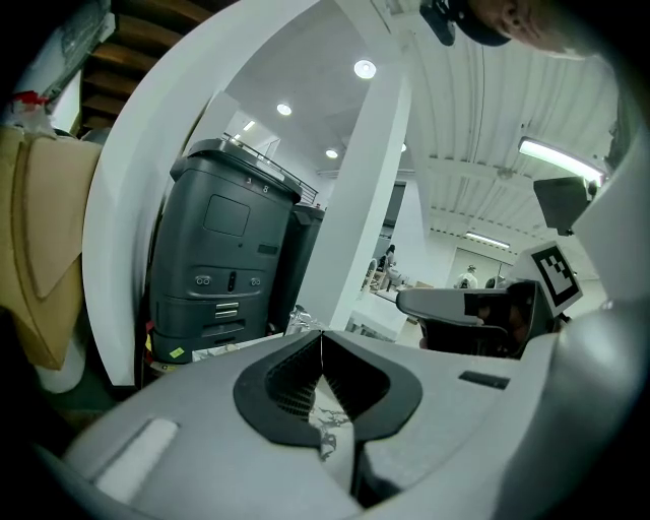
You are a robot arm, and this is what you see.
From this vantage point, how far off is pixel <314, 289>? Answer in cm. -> Approx. 76.5 cm.
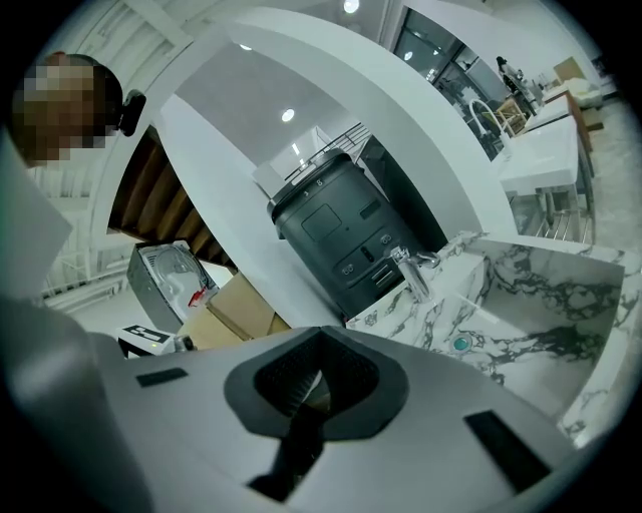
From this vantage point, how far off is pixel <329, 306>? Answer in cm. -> Approx. 109.9 cm.
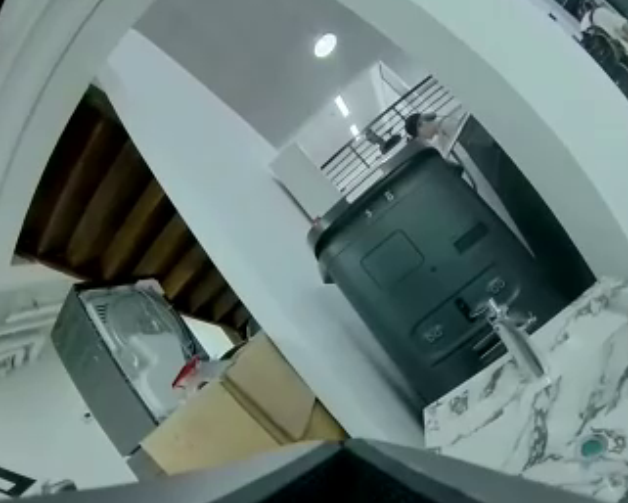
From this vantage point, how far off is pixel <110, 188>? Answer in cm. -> Approx. 183.0 cm.
